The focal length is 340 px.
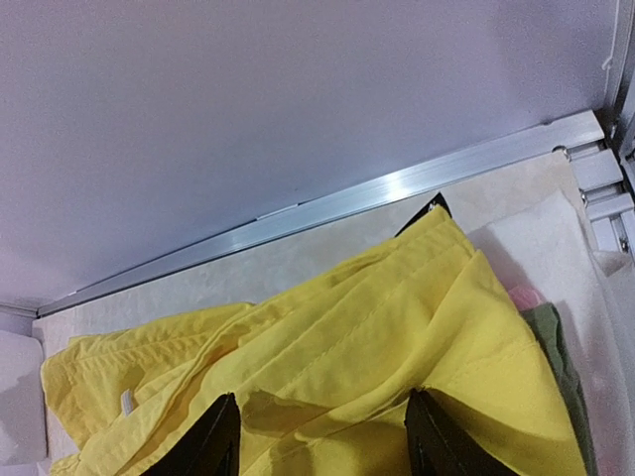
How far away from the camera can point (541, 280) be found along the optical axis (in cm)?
12.1

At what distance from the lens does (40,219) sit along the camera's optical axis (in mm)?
229

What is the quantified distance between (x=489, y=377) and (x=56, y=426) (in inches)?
30.28

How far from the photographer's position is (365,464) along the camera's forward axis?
0.088 metres

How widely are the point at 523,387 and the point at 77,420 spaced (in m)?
0.219

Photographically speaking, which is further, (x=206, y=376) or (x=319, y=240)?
(x=319, y=240)

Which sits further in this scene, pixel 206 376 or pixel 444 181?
pixel 444 181

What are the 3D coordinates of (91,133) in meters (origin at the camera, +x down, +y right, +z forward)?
(-0.056, -0.123, 0.150)

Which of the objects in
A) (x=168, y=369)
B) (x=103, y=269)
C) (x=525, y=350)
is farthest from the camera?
(x=103, y=269)

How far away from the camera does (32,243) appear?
27.5 centimetres

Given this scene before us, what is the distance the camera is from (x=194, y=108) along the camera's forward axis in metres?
0.149

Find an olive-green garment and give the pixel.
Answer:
(558, 347)

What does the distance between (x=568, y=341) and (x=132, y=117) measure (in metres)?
0.226

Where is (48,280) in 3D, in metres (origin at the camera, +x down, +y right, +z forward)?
(0.067, -0.421, 0.406)

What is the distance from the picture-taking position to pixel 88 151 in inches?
6.41

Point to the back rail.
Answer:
(327, 213)

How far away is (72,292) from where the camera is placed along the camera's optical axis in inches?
18.71

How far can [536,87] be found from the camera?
145 mm

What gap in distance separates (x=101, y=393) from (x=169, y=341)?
0.184 feet
